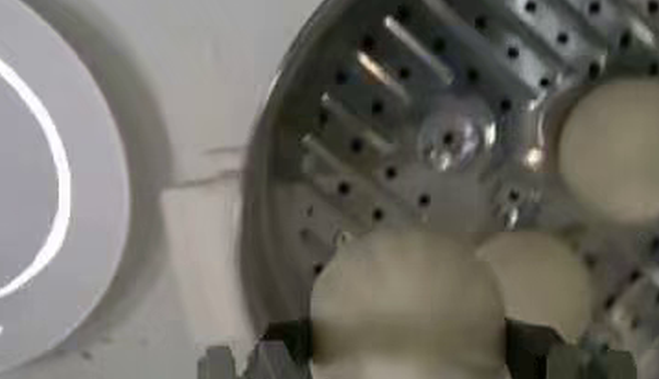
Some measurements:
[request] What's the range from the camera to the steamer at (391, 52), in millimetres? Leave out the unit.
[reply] 316
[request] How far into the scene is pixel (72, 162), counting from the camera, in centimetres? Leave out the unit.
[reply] 45.9
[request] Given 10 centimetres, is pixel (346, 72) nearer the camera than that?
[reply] no
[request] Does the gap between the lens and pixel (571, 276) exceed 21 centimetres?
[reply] yes
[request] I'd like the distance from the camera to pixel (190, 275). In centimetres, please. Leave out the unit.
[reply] 29.3
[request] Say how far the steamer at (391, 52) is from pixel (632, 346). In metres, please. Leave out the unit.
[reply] 0.233
